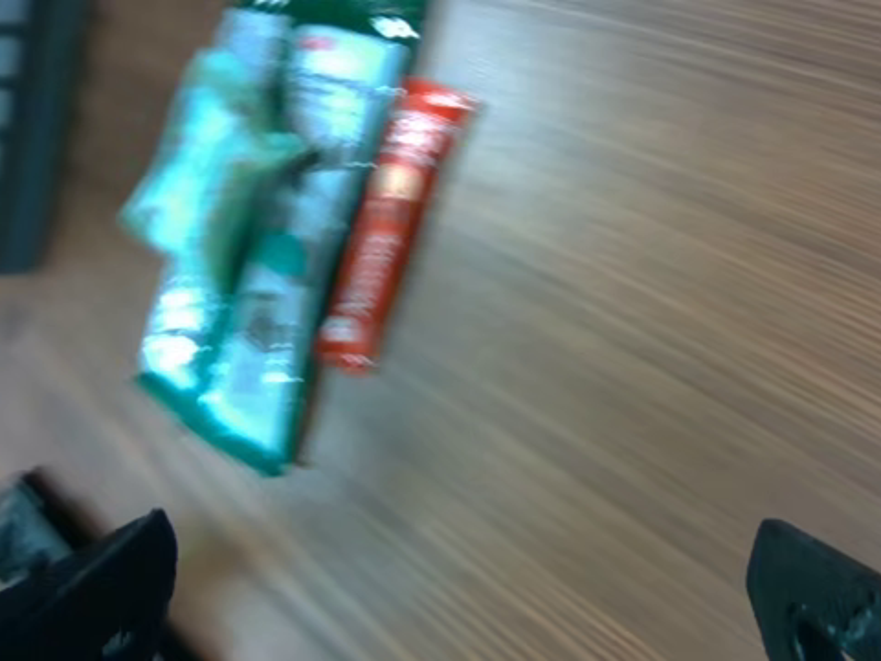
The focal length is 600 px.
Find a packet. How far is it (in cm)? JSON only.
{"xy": [434, 111], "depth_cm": 29.0}
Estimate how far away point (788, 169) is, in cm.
22.6
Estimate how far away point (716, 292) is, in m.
0.241
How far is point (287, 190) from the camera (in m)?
0.333
